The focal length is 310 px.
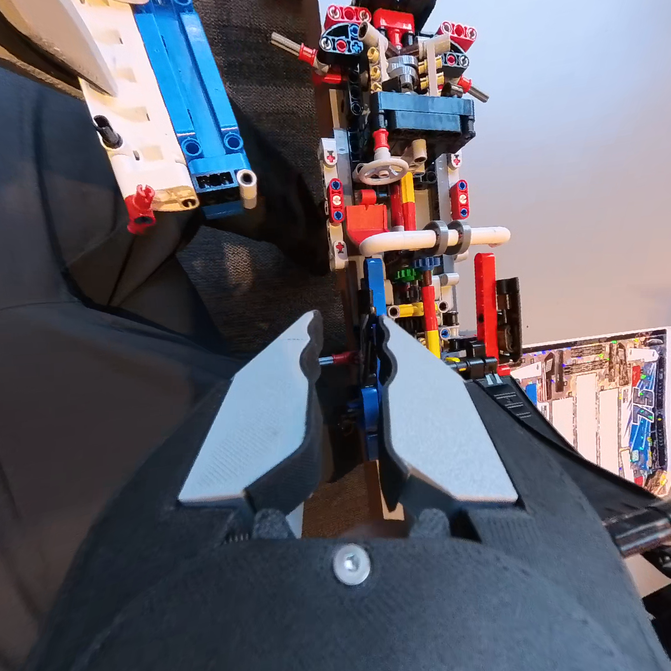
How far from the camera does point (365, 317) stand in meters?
0.15

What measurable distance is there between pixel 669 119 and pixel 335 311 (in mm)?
707

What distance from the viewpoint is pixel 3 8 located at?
97 millimetres

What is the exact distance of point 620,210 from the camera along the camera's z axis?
25.0cm

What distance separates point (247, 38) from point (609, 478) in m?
1.09

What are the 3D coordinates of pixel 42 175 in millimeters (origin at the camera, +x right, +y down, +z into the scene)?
(-236, -129, 274)

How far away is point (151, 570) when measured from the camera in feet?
0.17

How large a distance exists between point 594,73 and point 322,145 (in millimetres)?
236

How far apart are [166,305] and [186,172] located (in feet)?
0.68

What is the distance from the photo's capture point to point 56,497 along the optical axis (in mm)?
241

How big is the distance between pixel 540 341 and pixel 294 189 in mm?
307

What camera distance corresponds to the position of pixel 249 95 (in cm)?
81.7

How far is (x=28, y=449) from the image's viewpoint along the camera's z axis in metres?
0.24

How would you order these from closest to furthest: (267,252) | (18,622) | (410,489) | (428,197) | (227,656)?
(227,656)
(410,489)
(428,197)
(18,622)
(267,252)

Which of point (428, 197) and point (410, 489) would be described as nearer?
point (410, 489)

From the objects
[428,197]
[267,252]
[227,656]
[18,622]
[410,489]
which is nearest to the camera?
[227,656]

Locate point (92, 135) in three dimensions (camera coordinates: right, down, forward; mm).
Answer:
(-203, -168, 283)

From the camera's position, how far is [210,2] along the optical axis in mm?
787

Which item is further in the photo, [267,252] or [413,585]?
[267,252]

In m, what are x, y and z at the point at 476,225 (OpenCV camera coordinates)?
(0.101, -0.078, 0.220)

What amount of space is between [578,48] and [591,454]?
0.32m

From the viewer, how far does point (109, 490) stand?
0.26 m

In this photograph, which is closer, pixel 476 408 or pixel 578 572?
pixel 578 572
